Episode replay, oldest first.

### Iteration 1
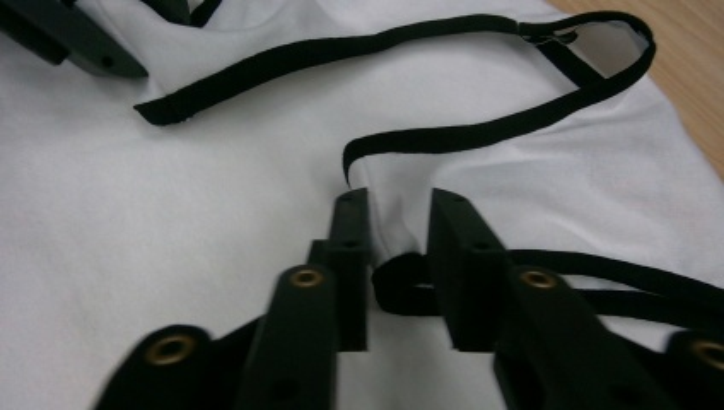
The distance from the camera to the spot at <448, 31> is 162 millimeters.
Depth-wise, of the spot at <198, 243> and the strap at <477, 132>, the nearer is the spot at <198, 243>.
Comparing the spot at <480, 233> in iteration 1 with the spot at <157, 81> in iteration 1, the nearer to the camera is the spot at <480, 233> in iteration 1.
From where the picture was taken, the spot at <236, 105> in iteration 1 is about 132 millimeters away.

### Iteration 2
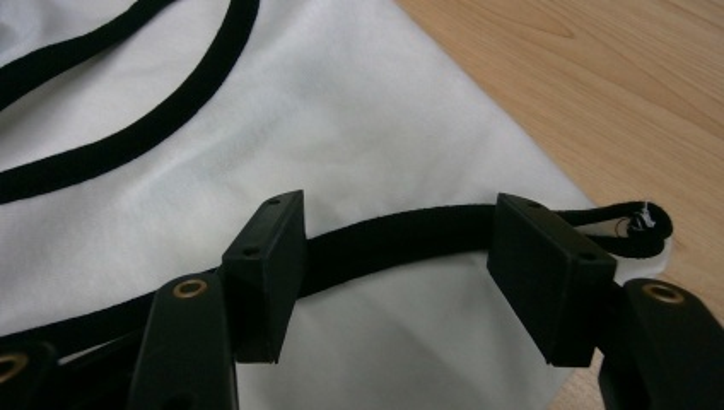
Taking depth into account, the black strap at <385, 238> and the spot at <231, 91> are 76 millimeters apart.
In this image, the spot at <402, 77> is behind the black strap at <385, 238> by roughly 20 millimeters.
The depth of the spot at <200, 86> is 130 millimeters.

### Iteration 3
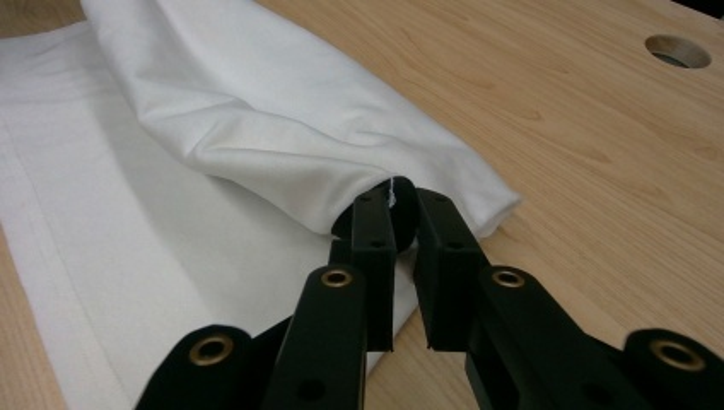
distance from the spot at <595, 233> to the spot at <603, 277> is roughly 26 millimeters
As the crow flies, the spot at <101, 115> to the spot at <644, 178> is 343 millimeters.

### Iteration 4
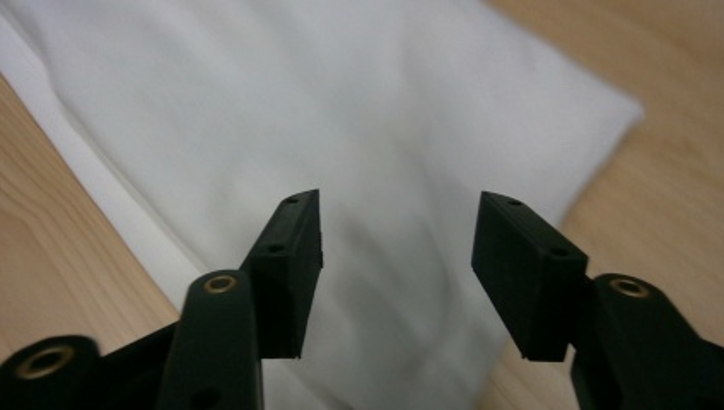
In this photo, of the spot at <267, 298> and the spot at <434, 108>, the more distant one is the spot at <434, 108>.
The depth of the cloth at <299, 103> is 158 millimeters.
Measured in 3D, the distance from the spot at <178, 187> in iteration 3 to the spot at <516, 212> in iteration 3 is 188 millimeters.
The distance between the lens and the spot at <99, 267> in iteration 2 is 104 millimeters.
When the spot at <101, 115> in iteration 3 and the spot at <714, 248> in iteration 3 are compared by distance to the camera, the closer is the spot at <714, 248> in iteration 3.
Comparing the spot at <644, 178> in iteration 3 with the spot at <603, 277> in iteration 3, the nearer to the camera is the spot at <603, 277> in iteration 3.
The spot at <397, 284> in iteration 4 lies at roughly 130 millimeters from the camera.
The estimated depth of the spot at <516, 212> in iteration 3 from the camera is 206 millimeters.
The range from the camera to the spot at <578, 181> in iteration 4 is 148 millimeters.
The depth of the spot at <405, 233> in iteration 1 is 105 millimeters.
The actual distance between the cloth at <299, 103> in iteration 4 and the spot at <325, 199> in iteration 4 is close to 47 millimeters.
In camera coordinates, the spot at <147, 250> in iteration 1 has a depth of 109 millimeters.
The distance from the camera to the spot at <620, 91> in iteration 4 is 167 millimeters.
